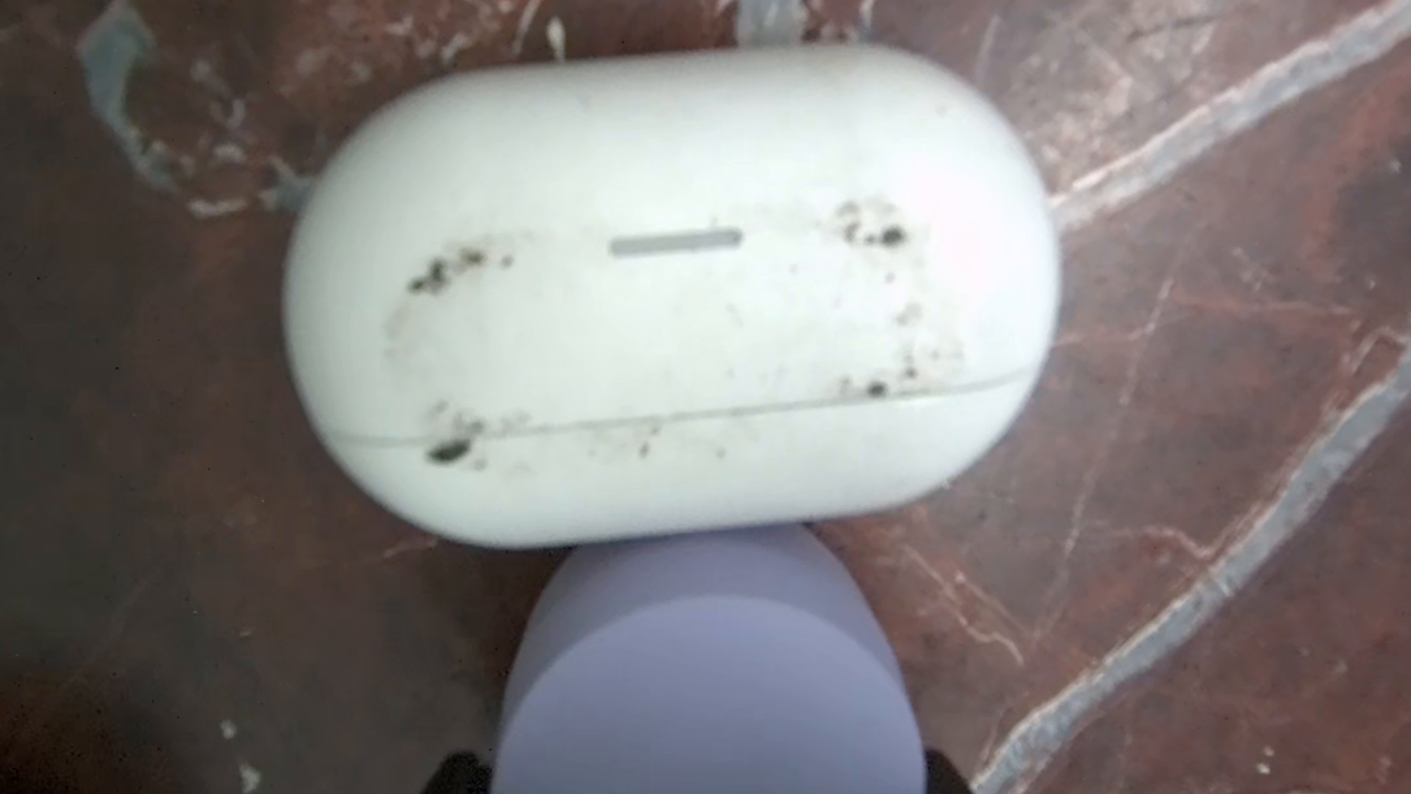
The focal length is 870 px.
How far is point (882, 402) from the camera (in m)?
0.07
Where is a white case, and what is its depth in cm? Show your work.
Location: (670, 290)
Edges: (287, 328), (1056, 260)
Size in the image = sqrt((1056 - 287)^2 + (328 - 260)^2) = 772 px
Physical size ≈ 6.4 cm
Depth = focal length * physical size / size in the image = 870 * 6.4 / 772 = 7.2 cm
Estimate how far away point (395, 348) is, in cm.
6.8
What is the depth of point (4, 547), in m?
0.10
